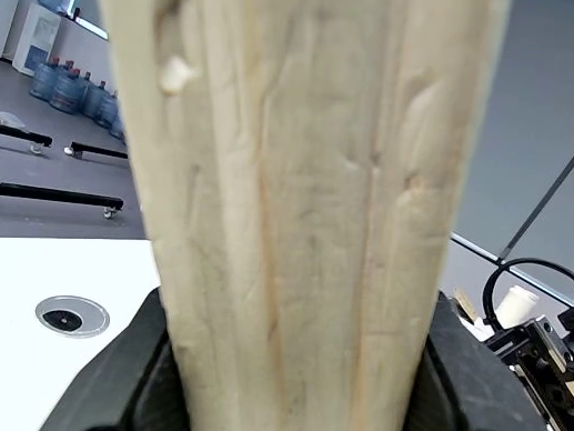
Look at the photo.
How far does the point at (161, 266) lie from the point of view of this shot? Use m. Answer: Approximately 0.055 m.
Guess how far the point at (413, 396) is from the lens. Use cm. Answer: Maybe 5.9 cm.
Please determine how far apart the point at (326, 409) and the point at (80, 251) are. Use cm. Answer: Estimated: 42.8 cm.
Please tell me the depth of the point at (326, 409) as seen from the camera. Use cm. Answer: 6.0 cm from the camera.
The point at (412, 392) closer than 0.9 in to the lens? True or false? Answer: false
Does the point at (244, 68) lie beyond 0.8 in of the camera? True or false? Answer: true
